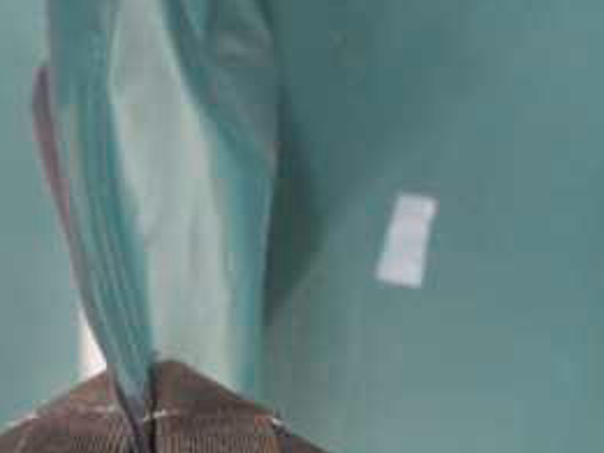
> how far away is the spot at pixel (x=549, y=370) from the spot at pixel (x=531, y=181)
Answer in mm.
40
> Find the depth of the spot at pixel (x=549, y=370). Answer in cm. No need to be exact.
31
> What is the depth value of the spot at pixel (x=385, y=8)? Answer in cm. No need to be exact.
29
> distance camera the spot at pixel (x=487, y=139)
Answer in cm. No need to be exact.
30
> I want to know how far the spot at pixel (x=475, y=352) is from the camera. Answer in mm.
308
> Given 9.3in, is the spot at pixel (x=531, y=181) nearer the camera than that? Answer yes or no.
No.
